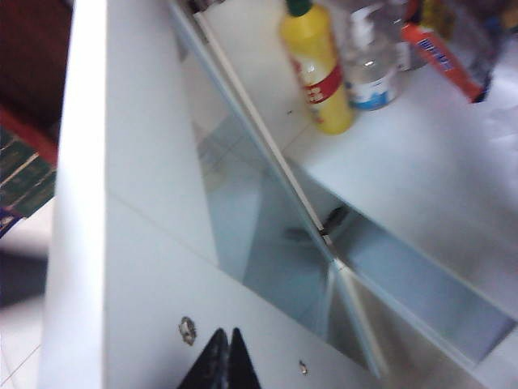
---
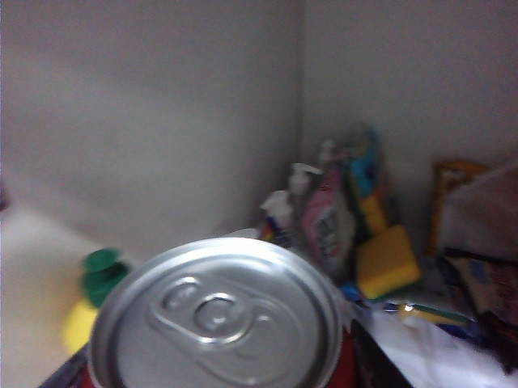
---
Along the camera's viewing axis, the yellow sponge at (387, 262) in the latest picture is 37.0 cm out.
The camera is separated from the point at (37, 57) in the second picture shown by 18.1 cm.
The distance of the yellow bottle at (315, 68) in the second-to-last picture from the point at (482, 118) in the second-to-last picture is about 24.4 cm.
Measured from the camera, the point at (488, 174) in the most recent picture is 39.0 cm away.
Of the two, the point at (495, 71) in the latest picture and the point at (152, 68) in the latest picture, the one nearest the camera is the point at (152, 68) in the latest picture.
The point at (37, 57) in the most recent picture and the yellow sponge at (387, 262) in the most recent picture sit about 33.2 cm from each other.
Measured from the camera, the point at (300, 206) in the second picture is 38.5 cm away.
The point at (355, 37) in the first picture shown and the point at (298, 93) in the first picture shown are 10.4 cm apart.
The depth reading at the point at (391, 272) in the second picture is 35.7 cm.
